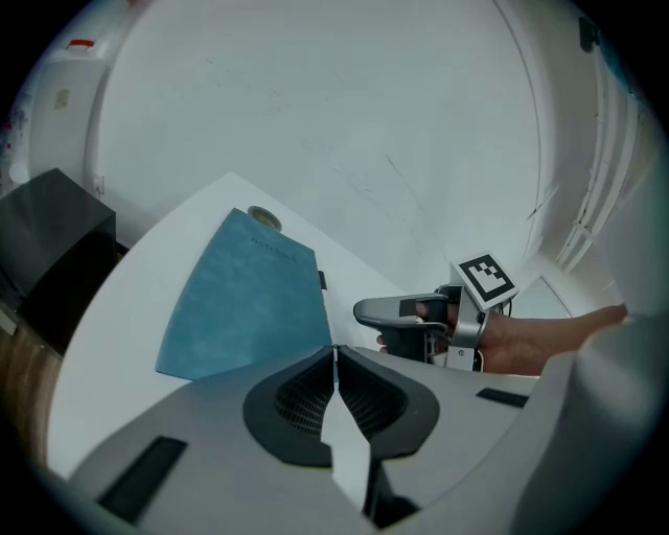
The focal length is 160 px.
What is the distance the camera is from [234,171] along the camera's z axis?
42.4 cm

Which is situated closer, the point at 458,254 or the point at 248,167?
the point at 248,167

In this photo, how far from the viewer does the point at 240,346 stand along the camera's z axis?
0.340ft

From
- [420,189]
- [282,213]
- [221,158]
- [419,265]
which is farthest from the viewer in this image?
[419,265]

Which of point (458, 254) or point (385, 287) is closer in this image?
point (385, 287)

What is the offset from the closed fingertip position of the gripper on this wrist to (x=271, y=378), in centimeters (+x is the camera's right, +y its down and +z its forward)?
(-3.6, -0.4, -5.0)

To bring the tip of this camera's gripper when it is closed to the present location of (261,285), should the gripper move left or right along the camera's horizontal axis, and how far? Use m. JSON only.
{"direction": "left", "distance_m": 0.083}

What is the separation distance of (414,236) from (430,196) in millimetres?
217

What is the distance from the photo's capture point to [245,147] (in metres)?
0.387

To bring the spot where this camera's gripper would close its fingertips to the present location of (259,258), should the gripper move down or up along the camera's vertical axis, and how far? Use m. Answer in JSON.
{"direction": "up", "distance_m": 0.065}

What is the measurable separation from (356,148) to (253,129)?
337 millimetres

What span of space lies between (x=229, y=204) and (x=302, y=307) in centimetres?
19.8

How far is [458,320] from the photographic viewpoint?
12.3cm

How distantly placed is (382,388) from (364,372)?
0.015 meters

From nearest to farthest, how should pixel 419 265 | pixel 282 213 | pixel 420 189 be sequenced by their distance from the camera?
pixel 282 213, pixel 420 189, pixel 419 265

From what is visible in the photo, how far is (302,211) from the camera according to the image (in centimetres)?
57.3

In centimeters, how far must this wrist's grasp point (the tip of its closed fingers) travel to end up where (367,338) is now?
16.9

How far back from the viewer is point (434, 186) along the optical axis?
58.9cm

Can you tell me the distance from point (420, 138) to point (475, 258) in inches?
22.64

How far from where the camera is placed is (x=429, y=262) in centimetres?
94.2

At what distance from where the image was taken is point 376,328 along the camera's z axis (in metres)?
0.181

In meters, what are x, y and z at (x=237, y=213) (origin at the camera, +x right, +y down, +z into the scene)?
(-0.137, -0.078, 0.199)

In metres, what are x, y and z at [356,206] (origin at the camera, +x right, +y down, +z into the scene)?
(0.090, -0.247, 0.603)

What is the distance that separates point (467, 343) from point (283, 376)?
0.163 metres

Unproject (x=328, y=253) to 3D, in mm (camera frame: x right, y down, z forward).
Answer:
(-13, -34, 364)

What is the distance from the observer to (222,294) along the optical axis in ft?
0.388

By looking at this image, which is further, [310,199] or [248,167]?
[310,199]
